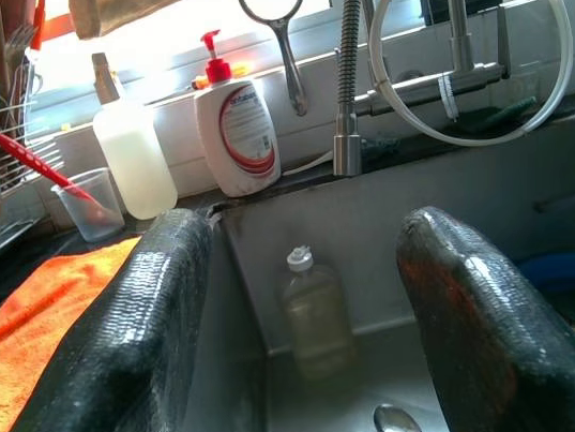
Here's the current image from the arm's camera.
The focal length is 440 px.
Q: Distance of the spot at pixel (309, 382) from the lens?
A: Roughly 52.8 cm.
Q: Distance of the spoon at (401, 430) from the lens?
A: Roughly 43.2 cm.
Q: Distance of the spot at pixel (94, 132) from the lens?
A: Roughly 50.7 cm.
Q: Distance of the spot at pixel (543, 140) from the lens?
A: Roughly 50.0 cm.
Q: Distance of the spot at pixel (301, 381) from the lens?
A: Roughly 53.1 cm.
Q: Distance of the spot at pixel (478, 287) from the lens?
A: Roughly 6.7 cm.
